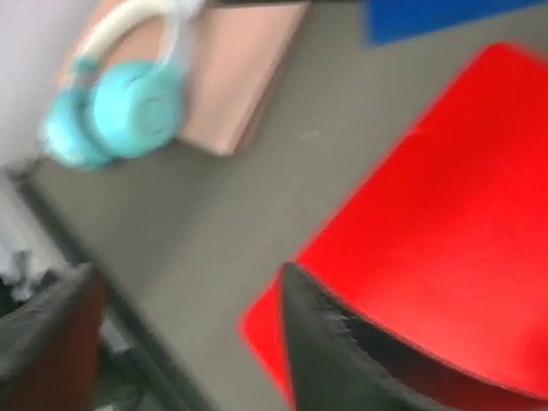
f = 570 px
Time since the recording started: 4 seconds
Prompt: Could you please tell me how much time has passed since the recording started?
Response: It has been 4 seconds since the recording started.

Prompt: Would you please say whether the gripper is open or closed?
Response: It looks open.

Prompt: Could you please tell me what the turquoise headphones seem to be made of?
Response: They seem to be made mostly of plastic.

Prompt: how far between the point at (152, 349) and the spot at (508, 208)
Response: Approximately 0.337m.

Prompt: From the viewpoint of this shot, is the spot at (508, 208) under 0.2m away?
Response: No.

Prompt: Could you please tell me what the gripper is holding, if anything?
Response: Nothing, it seems.

